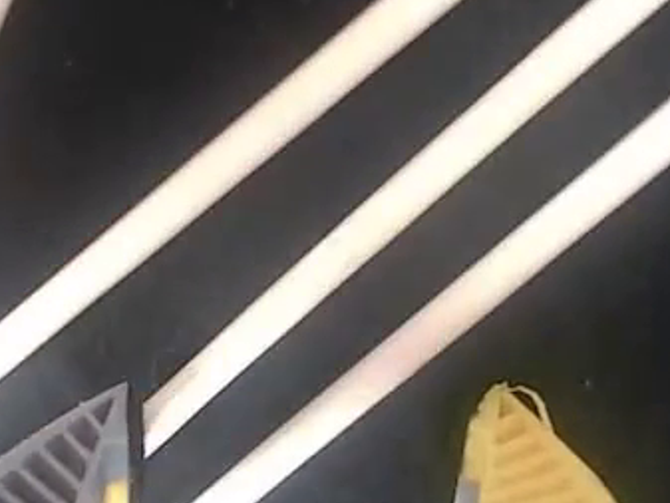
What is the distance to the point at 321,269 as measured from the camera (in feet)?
0.41

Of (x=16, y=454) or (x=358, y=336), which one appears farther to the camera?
(x=358, y=336)

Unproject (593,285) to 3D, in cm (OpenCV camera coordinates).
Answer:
(3.4, 0.5, 12.6)

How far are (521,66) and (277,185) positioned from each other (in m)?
0.04

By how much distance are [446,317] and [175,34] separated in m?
0.05

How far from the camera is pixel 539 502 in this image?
0.341ft

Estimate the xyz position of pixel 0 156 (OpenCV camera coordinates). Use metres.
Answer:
(-0.046, -0.013, 0.122)

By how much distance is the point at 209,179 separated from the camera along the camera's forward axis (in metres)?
0.12

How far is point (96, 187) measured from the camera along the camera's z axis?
0.12m

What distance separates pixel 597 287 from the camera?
0.414 ft

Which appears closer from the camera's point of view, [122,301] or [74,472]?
[74,472]

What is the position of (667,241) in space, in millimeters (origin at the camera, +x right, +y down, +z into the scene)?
(43, -1, 125)

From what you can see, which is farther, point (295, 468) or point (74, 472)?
point (295, 468)

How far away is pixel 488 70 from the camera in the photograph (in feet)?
0.39

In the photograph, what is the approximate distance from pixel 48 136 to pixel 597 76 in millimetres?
72

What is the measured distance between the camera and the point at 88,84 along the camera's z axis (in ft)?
0.39

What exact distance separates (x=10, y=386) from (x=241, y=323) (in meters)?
0.04

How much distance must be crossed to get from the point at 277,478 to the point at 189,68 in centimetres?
6.0

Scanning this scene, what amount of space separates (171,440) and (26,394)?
23 millimetres

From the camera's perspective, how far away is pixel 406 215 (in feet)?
0.40

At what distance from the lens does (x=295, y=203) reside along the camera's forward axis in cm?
12.4
